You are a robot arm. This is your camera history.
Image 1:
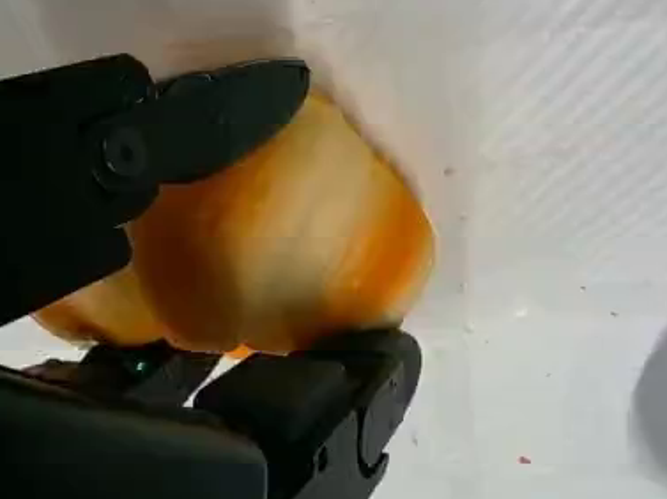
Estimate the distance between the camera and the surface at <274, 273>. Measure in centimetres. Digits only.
14.1
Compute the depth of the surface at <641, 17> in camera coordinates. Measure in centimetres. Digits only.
14.3
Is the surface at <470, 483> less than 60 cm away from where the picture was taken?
yes
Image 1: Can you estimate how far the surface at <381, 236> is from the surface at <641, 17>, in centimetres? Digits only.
6.6
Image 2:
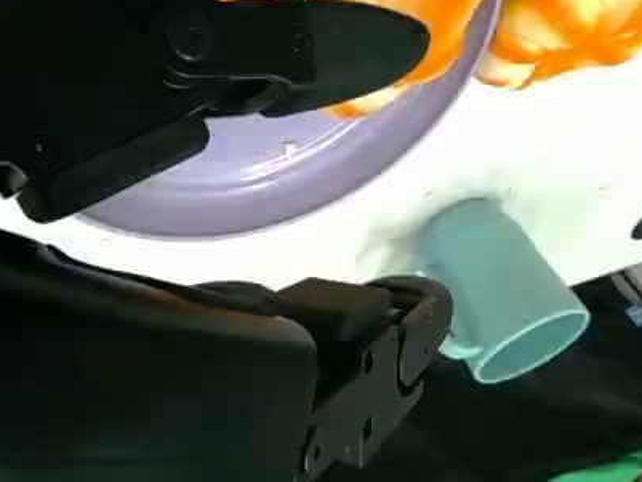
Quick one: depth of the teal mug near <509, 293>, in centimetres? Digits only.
36.7
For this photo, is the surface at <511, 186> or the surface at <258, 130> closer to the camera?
surface at <258, 130>
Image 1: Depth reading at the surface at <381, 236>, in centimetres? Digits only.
15.4
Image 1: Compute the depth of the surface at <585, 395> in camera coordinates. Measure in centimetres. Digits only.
22.6
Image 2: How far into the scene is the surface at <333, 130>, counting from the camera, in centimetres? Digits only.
29.7
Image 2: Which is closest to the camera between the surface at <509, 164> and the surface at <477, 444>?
surface at <509, 164>
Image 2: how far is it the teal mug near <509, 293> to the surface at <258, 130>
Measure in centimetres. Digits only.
18.1
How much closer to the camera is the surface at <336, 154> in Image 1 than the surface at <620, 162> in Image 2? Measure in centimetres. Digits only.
29.4
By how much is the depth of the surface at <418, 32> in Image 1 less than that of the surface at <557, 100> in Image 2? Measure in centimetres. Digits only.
20.7
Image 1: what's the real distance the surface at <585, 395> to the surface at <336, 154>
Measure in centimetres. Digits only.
12.9
